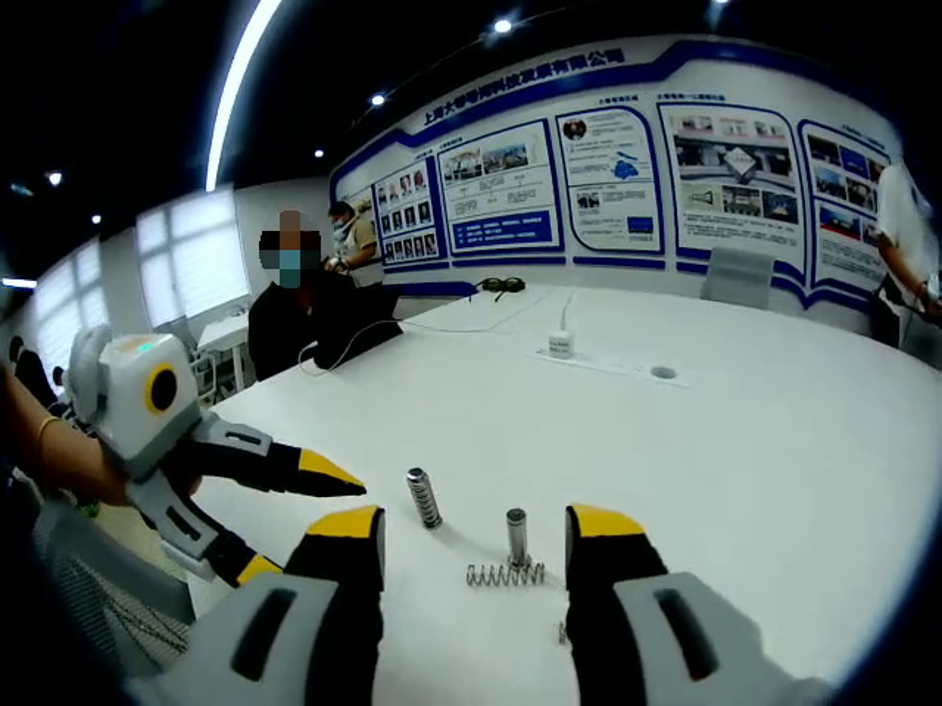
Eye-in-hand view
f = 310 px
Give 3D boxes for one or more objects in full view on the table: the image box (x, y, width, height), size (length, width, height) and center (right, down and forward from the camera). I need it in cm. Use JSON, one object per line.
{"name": "metal pin", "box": [506, 507, 24, 62], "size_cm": [1.2, 0.9, 5.8], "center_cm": [2.9, 12.0, 16.7]}
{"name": "metal spring", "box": [406, 468, 36, 60], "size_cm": [1.6, 0.6, 5.7], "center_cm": [-3.5, 11.3, 21.2]}

